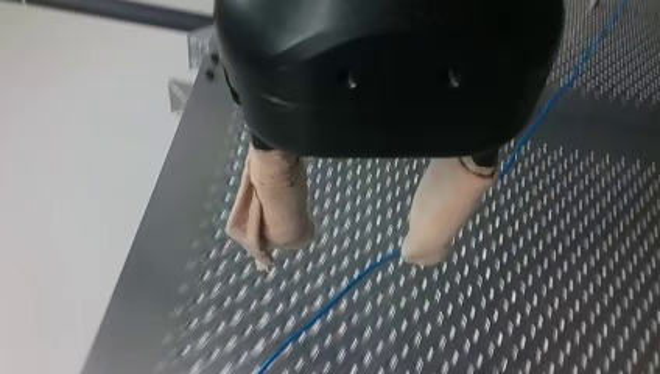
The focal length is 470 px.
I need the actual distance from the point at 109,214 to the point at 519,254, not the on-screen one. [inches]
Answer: Approximately 14.8 inches.
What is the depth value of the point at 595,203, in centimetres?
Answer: About 50.8 centimetres from the camera.
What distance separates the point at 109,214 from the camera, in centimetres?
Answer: About 42.3 centimetres from the camera.
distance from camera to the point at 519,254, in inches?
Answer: 17.5 inches from the camera.
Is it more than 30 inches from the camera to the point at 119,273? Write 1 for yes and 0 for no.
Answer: 0
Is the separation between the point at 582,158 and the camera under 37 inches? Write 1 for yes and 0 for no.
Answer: 1
